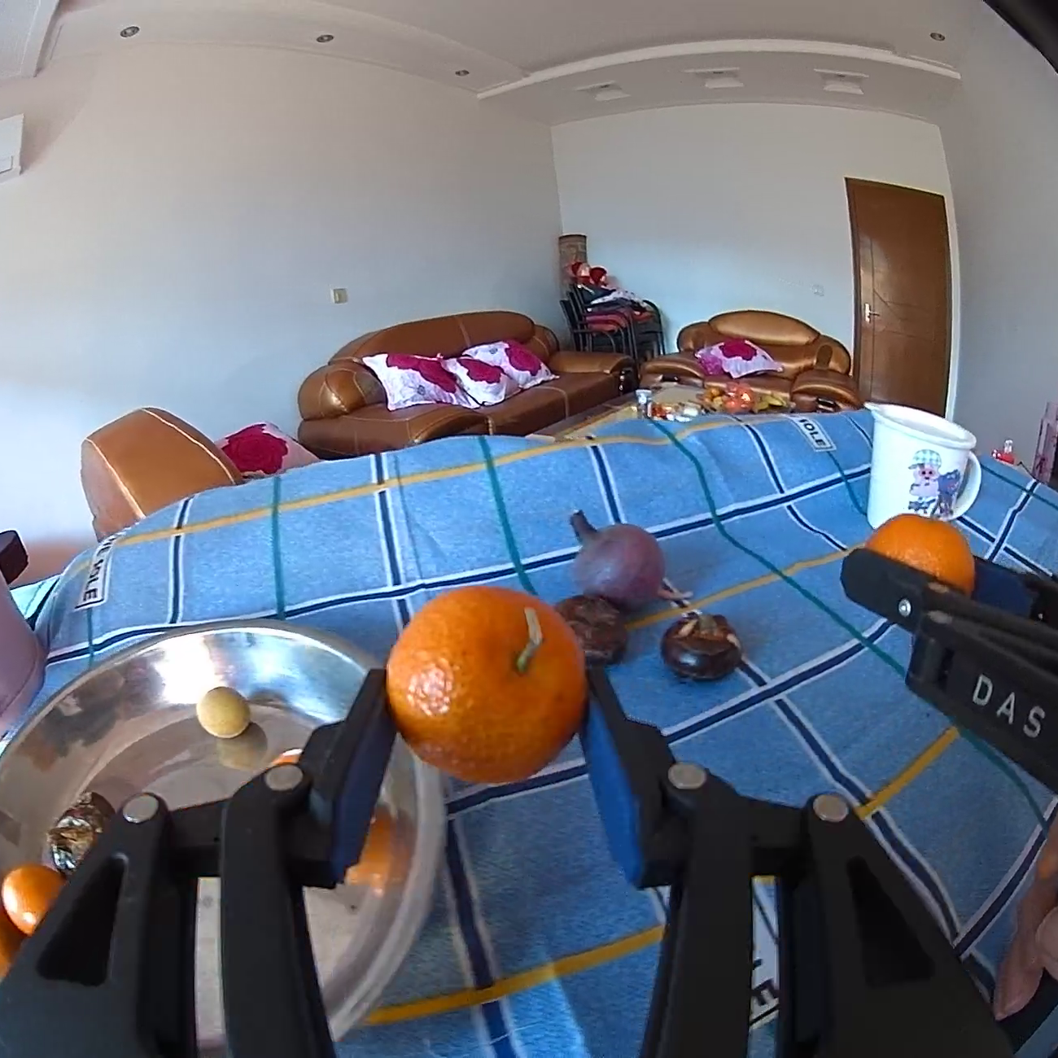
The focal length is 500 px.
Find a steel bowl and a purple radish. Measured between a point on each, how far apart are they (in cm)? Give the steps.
Steel bowl: pixel (118, 732), depth ~ 20.3 cm
Purple radish: pixel (620, 560), depth ~ 25.4 cm
Difference in the image plane ~ 28.5 cm
Depth difference = 25.4 - 20.3 = 5.1 cm
Straight-line distance = sqrt(difference in the image plane**2 + depth difference**2) = sqrt(28.5**2 + 5.1**2) = 29.0 cm
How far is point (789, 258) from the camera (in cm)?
288.1
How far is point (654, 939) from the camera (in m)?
0.12
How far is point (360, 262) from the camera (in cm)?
252.9
